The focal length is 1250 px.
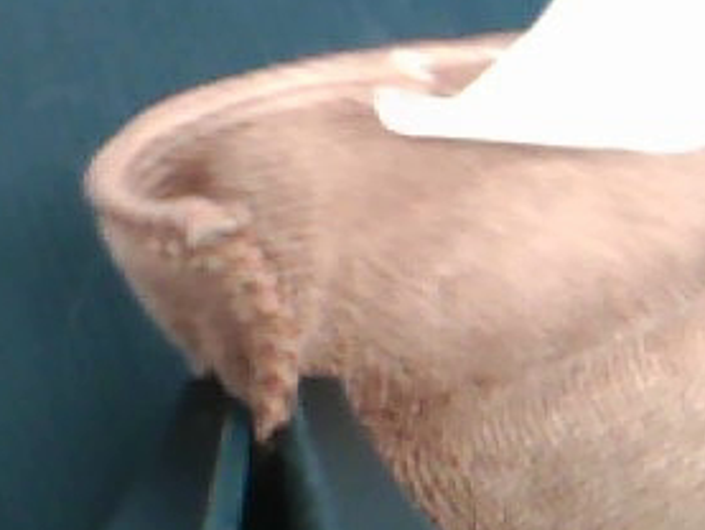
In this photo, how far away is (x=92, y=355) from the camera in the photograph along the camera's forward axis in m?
0.242

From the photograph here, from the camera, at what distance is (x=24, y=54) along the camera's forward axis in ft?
0.865

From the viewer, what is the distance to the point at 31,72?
0.860ft

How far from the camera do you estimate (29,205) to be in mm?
252

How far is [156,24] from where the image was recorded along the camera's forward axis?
27.0 centimetres

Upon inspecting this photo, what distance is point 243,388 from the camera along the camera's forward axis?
113 mm

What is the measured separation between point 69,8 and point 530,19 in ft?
0.335

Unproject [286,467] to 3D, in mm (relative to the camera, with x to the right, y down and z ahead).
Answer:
(-5, 16, 102)

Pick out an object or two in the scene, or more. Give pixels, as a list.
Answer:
- tag [627,44]

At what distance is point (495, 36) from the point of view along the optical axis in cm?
27.5

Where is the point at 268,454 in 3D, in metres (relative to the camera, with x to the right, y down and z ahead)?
(-0.007, 0.015, 0.104)

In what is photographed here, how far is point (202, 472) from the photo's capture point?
0.098 meters
